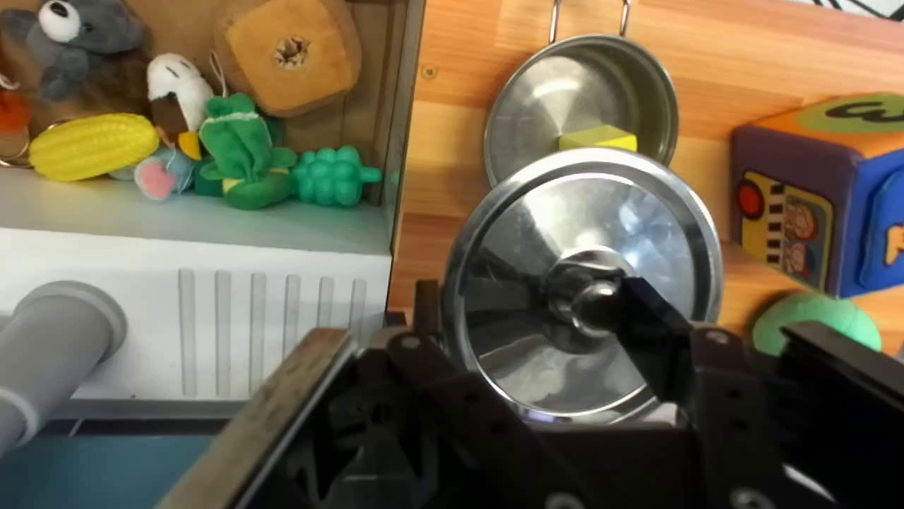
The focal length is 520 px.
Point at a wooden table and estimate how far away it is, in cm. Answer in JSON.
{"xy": [448, 142], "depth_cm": 27.4}
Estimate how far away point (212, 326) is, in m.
0.291
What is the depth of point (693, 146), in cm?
29.9
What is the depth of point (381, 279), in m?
0.299
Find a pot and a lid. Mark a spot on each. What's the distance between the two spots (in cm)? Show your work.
Pot: pixel (580, 119), depth ~ 27.3 cm
Lid: pixel (523, 241), depth ~ 17.4 cm
Gap in the image plane ~ 8.0 cm
Depth gap = 27.3 - 17.4 = 9.9 cm
Total distance = sqrt(gap in the image plane**2 + depth gap**2) = sqrt(8.0**2 + 9.9**2) = 12.7 cm
